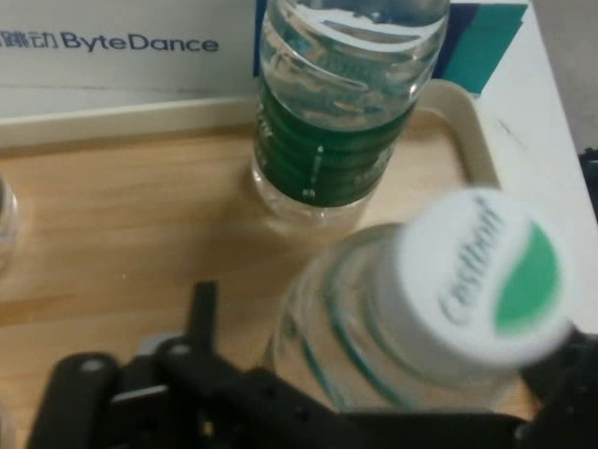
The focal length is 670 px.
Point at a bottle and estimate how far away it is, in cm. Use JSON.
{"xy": [355, 22], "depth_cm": 19.8}
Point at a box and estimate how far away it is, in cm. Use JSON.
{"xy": [31, 17], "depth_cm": 29.9}
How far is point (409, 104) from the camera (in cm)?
23.4
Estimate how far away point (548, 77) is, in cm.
36.0
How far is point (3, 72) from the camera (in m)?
0.334
